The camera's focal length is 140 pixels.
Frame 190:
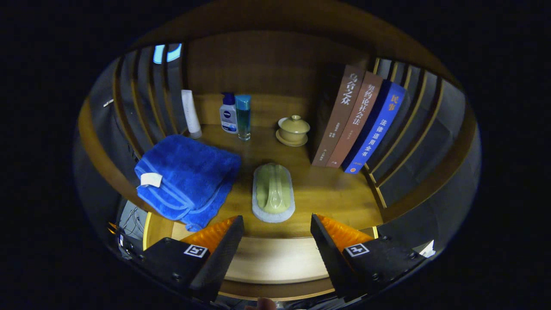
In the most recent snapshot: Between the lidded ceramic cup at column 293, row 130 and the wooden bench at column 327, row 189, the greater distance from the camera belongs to the lidded ceramic cup.
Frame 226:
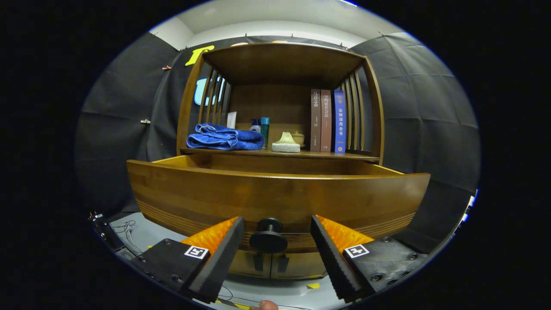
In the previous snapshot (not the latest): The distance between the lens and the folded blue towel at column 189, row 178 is twenty centimetres.
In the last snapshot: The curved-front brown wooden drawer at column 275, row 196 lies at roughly fourteen centimetres from the camera.
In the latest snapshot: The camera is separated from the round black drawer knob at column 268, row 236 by eleven centimetres.
